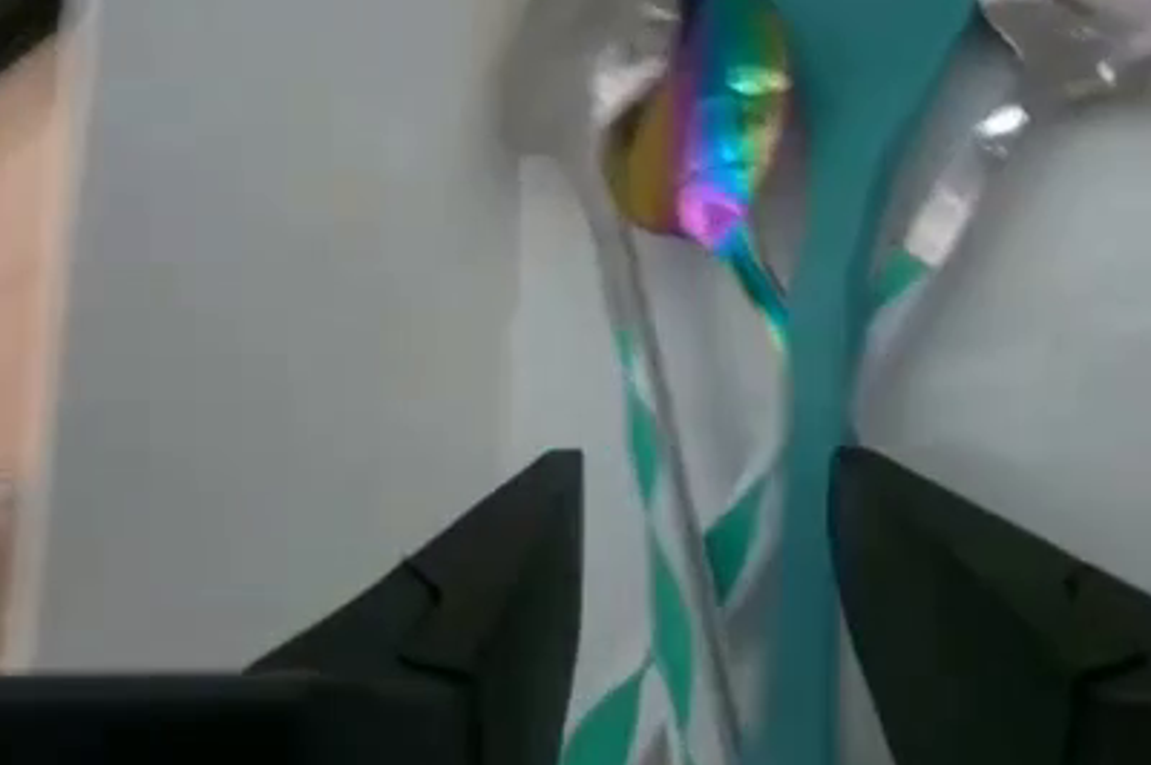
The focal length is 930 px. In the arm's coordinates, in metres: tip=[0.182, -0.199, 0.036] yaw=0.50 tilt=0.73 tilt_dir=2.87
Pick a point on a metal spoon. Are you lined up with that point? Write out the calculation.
Metal spoon: at (608, 61)
Going straight down, the gripper lands at: (765, 478)
Gap right in the picture ≈ -0.020 m
Gap up in the picture ≈ 0.060 m
Picture right, in the arm's axes = (cos(yaw), sin(yaw)) = (cos(0.50), sin(0.50)) = (0.878, 0.479)
Picture up, in the arm's axes = (-sin(yaw), cos(yaw)) = (-0.479, 0.878)
Move = gap right × picture right + gap up × picture up = -0.020 × (0.878, 0.479) + 0.060 × (-0.479, 0.878) = (-0.046, 0.043) m
Target = tip + move = (0.182, -0.199) + (-0.046, 0.043) = (0.136, -0.156) m
Length of the move = √((-0.046)² + 0.043²) = 0.063 m
Lined up (within 0.02 m)? 0.063 ≥ 0.02, so no
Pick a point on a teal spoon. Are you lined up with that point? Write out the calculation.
Teal spoon: at (858, 145)
Going straight down, the gripper lands at: (765, 478)
Gap right in the picture ≈ 0.014 m
Gap up in the picture ≈ 0.044 m
Picture right, in the arm's axes = (cos(yaw), sin(yaw)) = (cos(0.50), sin(0.50)) = (0.878, 0.479)
Picture up, in the arm's axes = (-sin(yaw), cos(yaw)) = (-0.479, 0.878)
Move = gap right × picture right + gap up × picture up = 0.014 × (0.878, 0.479) + 0.044 × (-0.479, 0.878) = (-0.009, 0.045) m
Target = tip + move = (0.182, -0.199) + (-0.009, 0.045) = (0.173, -0.154) m
Length of the move = √((-0.009)² + 0.045²) = 0.046 m
Lined up (within 0.02 m)? 0.046 ≥ 0.02, so no
